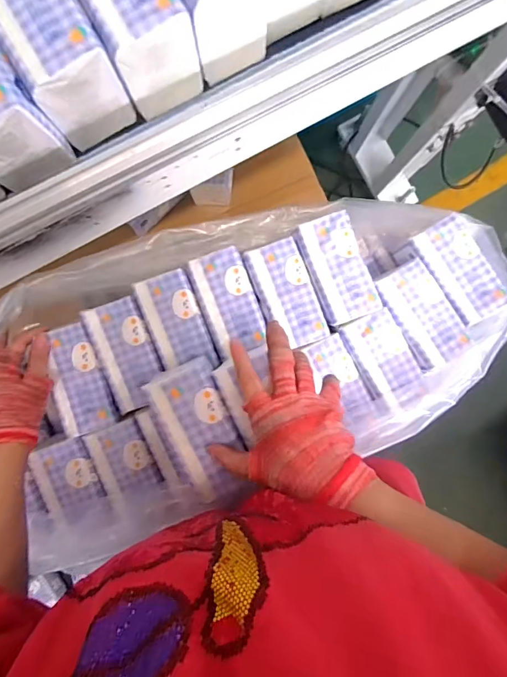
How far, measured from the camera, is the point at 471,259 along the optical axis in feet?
1.506

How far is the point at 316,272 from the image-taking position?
0.455 metres

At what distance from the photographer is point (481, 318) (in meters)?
0.465

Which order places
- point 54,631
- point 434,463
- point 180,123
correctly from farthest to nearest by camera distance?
point 434,463
point 180,123
point 54,631

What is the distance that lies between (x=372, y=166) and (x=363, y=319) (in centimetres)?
88.1

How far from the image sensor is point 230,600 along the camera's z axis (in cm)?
21.9

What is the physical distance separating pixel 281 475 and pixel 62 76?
325 mm

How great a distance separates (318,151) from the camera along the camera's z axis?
1.210 meters

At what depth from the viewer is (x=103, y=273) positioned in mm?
484

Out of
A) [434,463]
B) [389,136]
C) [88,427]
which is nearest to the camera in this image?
[88,427]

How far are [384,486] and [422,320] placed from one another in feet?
0.727

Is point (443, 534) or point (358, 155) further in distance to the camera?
point (358, 155)

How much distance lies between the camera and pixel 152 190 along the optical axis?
39.6cm

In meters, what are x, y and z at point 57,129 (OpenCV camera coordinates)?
(-0.154, -0.164, 0.311)

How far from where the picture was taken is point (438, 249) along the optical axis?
0.462 meters

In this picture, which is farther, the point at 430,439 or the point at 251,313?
the point at 430,439

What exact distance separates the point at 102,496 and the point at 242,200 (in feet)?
1.732

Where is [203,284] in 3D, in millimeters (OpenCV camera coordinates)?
(-55, -60, 448)

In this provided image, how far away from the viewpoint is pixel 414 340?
47.0 centimetres

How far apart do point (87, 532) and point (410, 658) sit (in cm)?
36.3

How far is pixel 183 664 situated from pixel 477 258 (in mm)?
457

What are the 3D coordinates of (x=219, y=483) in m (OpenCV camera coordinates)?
(-0.031, 0.130, 0.368)
